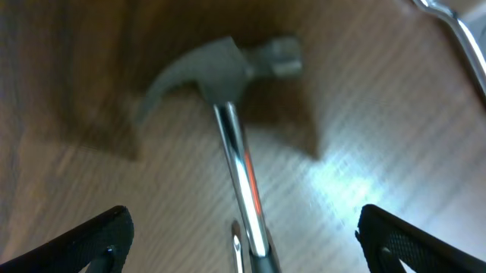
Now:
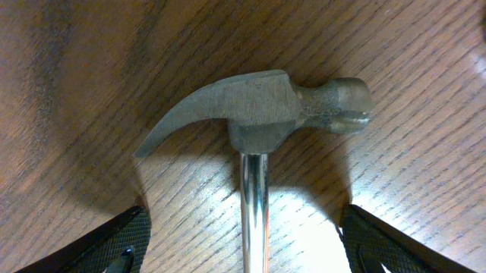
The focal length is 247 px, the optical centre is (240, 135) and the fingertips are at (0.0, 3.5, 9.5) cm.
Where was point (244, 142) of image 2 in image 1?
[211, 96]
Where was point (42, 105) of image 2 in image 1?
[62, 102]
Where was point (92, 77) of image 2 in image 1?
[94, 73]
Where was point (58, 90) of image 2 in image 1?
[72, 88]
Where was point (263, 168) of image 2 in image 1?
[234, 118]
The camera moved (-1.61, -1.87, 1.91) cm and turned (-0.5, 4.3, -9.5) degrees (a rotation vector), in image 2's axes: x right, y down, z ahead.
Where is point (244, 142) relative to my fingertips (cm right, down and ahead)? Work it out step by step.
Same point in image 1: (211, 96)
Lens distortion: small
With the camera's turn undone = (211, 96) rotated by (0.5, -4.3, 9.5) degrees = (199, 88)
Disparity in y = 88 - 142 = -54 px
Pixels from centre = 88 - 135 = -47 px
Depth = (focal length * move down - pixels from centre * move ahead) / disparity = (247 * (-1.87) - (-47) * 1.91) / (-54) = (-461.89 - (-89.77)) / (-54) = -372.12 / (-54) = 6.9 cm
Right of the camera = (x - centre x) * depth / focal length = (244 - 240) * 6.9 / 247 = 0.1 cm
Down from the camera = (y - centre y) * depth / focal length = (142 - 135) * 6.9 / 247 = 0.2 cm
From the fingertips = (right, down, depth) - fingertips = (0.1, 0.2, 6.9) - (0.0, 3.5, 9.5) = (0.1, -3.3, -2.6) cm
Is that point where the fingertips would close? no
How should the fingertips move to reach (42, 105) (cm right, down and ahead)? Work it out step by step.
Same point in image 1: (62, 102)
Lens distortion: small
With the camera's turn undone = (62, 102) rotated by (0.5, -4.3, 9.5) degrees = (41, 65)
Disparity in y = 65 - 105 = -40 px
Pixels from centre = 65 - 135 = -70 px
Depth = (focal length * move down - pixels from centre * move ahead) / disparity = (247 * (-1.87) - (-70) * 1.91) / (-40) = (-461.89 - (-133.7)) / (-40) = -328.19 / (-40) = 8.2 cm
Right of the camera = (x - centre x) * depth / focal length = (42 - 240) * 8.2 / 247 = -6.6 cm
Down from the camera = (y - centre y) * depth / focal length = (105 - 135) * 8.2 / 247 = -1.0 cm
From the fingertips = (right, down, depth) - fingertips = (-6.6, -1.0, 8.2) - (0.0, 3.5, 9.5) = (-6.6, -4.5, -1.3) cm
Is that point where the fingertips would close? no
